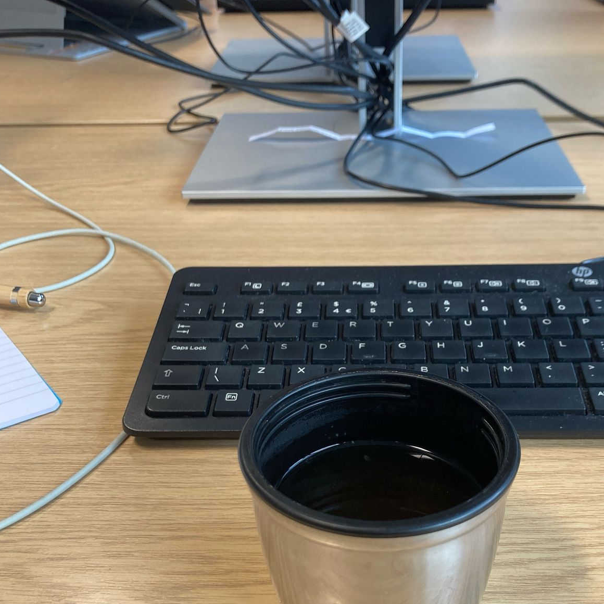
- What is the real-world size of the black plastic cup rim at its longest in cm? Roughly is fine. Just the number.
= 9
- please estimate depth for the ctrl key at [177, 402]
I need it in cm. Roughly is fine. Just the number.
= 48
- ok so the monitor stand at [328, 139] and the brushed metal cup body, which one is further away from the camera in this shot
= monitor stand
